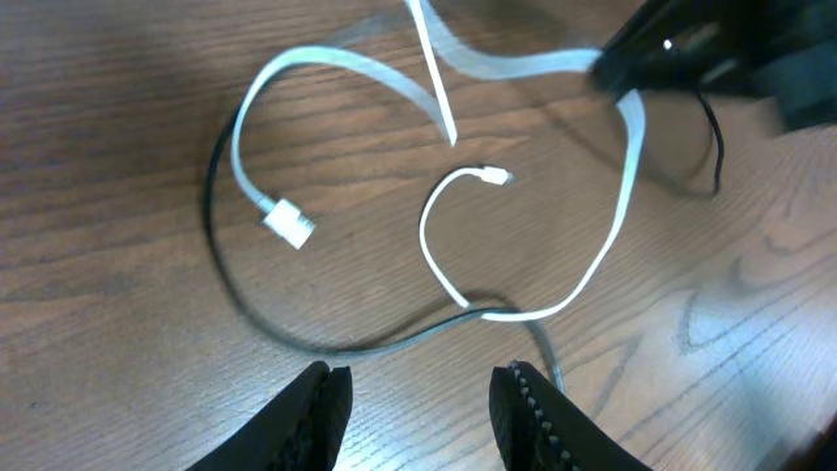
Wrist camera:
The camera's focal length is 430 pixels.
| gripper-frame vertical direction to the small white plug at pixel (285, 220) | Down |
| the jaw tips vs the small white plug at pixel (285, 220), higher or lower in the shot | Lower |
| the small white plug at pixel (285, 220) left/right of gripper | Left |
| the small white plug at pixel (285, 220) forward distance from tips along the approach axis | 15 centimetres |
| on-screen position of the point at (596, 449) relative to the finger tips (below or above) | Below |
